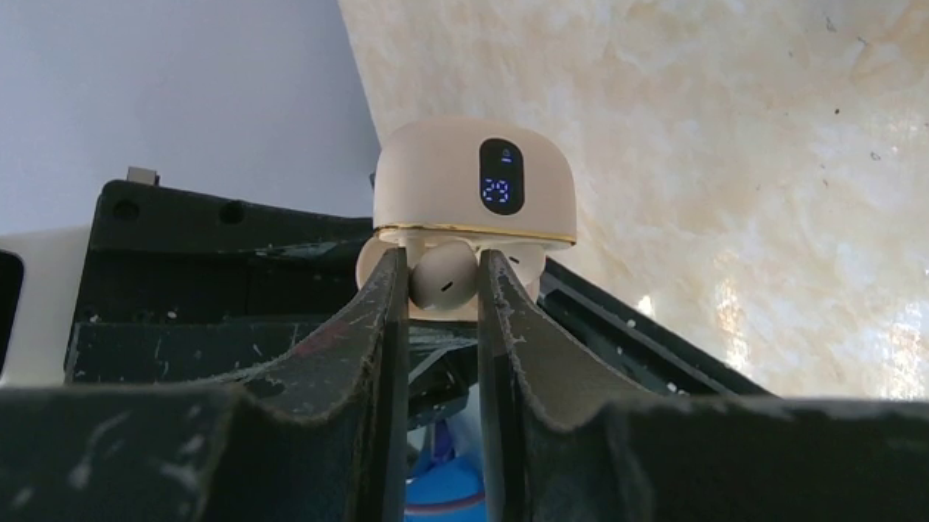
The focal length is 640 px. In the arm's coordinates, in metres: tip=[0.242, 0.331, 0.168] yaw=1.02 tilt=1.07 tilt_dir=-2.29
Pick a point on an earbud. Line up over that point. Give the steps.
Earbud: pixel (440, 280)
Where the gripper would land: (533, 225)
Error right in the image ≈ 0.005 m (measured parallel to the ground, though from here the point appears left of the landing spot)
Error up in the image ≈ 0.001 m
Image right, in the arm's axes = (cos(yaw), sin(yaw)) = (cos(1.02), sin(1.02)) = (0.523, 0.852)
Image up, in the arm's axes = (-sin(yaw), cos(yaw)) = (-0.852, 0.523)
Move = error right * image right + error up * image up = 0.005 * (0.523, 0.852) + 0.001 * (-0.852, 0.523) = (0.002, 0.005) m
New position = tip + move = (0.242, 0.331) + (0.002, 0.005) = (0.244, 0.336) m
Length of the move = sqrt(0.002^2 + 0.005^2) = 0.005 m
Lined up to begin with (within 0.02 m)? 0.005 < 0.02, so yes
